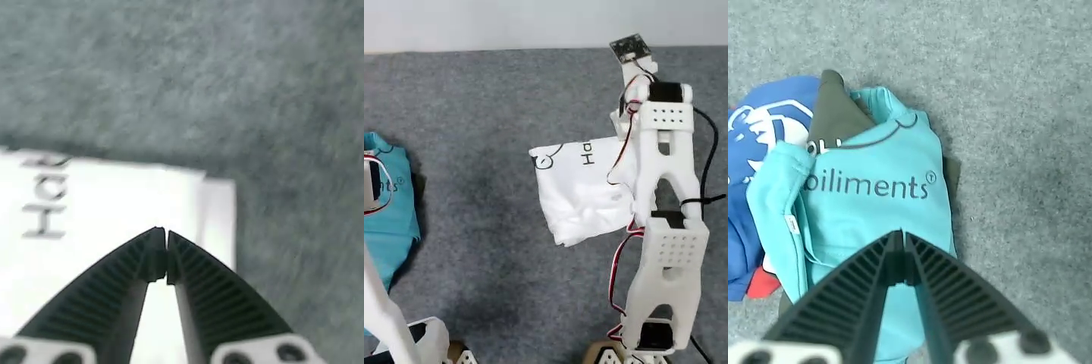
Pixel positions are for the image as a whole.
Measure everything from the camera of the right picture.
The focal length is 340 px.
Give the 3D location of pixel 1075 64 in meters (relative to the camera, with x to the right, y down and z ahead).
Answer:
(0.166, -0.117, 0.338)

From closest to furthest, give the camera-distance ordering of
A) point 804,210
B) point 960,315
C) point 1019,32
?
point 960,315
point 804,210
point 1019,32

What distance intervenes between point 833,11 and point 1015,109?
238mm

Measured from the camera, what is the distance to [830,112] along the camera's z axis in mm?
281

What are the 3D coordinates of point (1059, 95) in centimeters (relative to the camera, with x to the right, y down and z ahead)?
(14.7, -8.5, 33.3)

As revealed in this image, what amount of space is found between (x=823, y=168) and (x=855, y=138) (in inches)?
1.36

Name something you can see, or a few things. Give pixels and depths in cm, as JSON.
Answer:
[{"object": "teal shirt", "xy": [880, 197], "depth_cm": 27.3}, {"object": "dark olive shirt", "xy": [837, 114], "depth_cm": 28.0}]

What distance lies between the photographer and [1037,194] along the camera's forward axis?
1.027 ft

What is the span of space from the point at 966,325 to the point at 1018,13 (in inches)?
14.41

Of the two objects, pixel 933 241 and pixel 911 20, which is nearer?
pixel 933 241

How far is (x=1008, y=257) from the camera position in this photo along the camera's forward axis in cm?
30.4

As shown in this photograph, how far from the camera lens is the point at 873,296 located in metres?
0.100

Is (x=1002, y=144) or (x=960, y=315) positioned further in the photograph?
(x=1002, y=144)

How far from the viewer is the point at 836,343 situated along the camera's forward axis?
8.0cm

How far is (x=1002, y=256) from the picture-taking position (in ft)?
1.000

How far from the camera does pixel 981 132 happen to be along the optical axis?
1.104 ft

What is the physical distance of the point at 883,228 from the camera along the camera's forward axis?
10.56 inches

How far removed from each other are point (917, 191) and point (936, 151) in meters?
0.044
